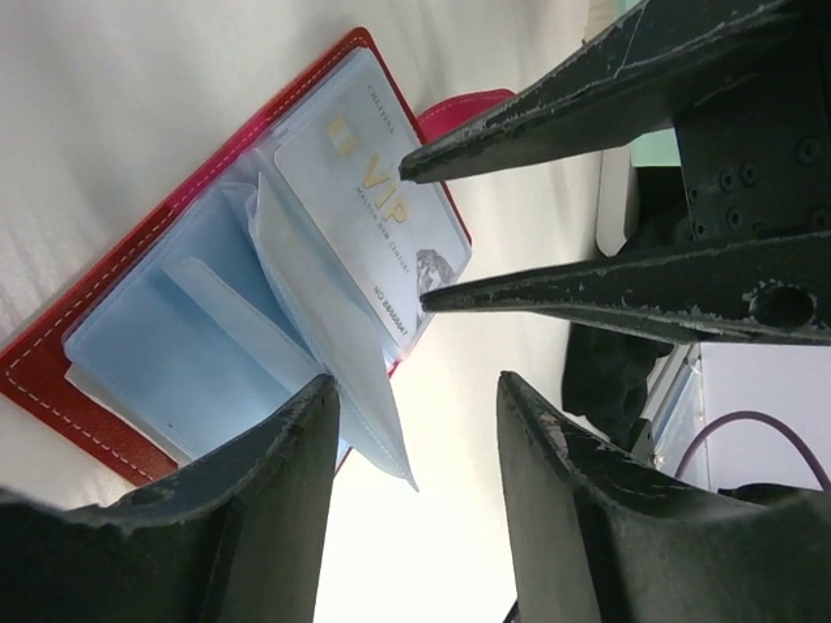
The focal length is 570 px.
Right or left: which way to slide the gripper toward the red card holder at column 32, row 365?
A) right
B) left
B
